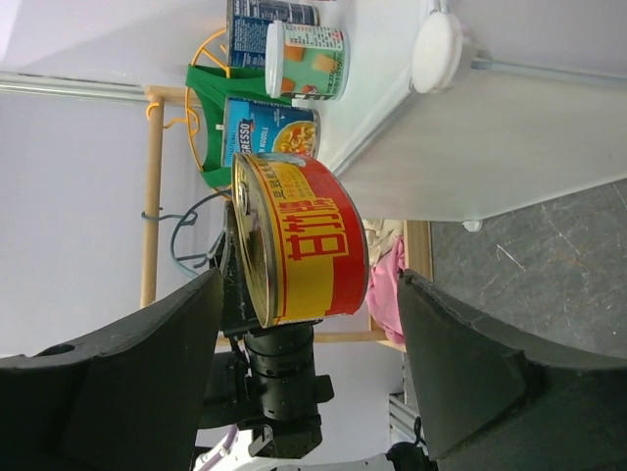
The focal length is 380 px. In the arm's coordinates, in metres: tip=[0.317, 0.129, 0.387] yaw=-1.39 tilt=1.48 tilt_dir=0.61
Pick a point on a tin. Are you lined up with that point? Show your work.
Tin: pixel (299, 221)
Where the gripper would land if lowered vertically: (308, 279)
Offset right in the picture ≈ -0.003 m
Offset up in the picture ≈ 0.024 m
Picture right, in the arm's axes = (cos(yaw), sin(yaw)) = (cos(-1.39), sin(-1.39)) = (0.180, -0.984)
Picture up, in the arm's axes = (-sin(yaw), cos(yaw)) = (0.984, 0.180)
Move = offset right × picture right + offset up × picture up = -0.003 × (0.180, -0.984) + 0.024 × (0.984, 0.180) = (0.023, 0.007) m
Goal = tip + move = (0.317, 0.129) + (0.023, 0.007) = (0.340, 0.136) m
Length of the move = √(0.023² + 0.007²) = 0.024 m
Lined up (within 0.02 m)? 0.024 ≥ 0.02, so no
